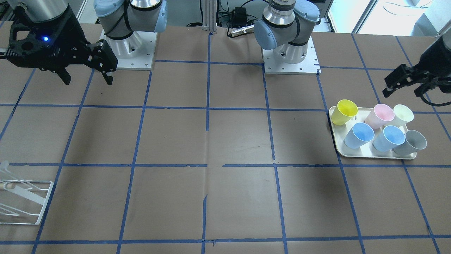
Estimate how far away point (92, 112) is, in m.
0.94
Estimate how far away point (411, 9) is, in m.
2.71
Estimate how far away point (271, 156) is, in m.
0.88
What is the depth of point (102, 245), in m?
0.71
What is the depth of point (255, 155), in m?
0.88
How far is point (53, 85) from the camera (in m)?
0.99
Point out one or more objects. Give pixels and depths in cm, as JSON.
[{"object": "white wire cup rack", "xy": [39, 190], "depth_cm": 77.9}]
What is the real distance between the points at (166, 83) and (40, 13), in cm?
65.9
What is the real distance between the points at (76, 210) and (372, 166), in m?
1.00
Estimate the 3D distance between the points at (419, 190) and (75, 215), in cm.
113.1
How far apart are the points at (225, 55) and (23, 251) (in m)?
0.98
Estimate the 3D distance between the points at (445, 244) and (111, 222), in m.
1.03
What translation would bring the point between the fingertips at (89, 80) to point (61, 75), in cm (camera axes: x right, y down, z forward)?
-4.1, -0.5, -2.9
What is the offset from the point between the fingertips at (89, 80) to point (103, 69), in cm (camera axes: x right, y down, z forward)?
5.4, -1.4, -4.6
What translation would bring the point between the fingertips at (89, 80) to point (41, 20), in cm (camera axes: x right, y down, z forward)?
1.8, -6.1, -16.5
